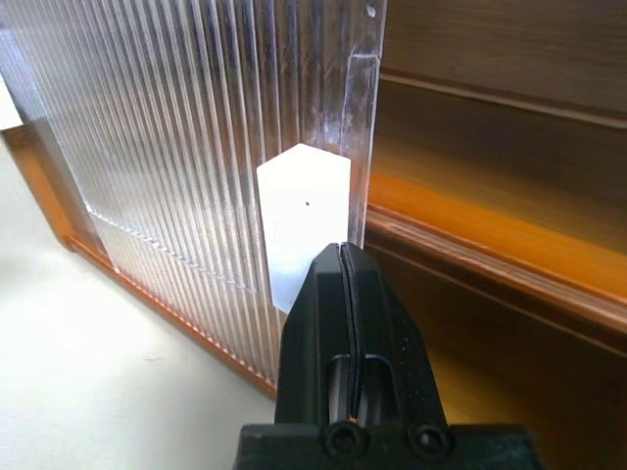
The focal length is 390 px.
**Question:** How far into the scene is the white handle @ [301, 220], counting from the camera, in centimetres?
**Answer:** About 11.5 cm from the camera.

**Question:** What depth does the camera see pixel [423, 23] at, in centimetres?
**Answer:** It's 10.6 cm away.

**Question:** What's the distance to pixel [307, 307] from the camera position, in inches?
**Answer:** Approximately 3.2 in.

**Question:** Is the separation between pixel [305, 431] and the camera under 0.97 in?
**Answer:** No

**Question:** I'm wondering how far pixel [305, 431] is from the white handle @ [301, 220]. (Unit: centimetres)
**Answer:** About 6.6 cm.

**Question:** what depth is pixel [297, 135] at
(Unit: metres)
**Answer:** About 0.105 m.

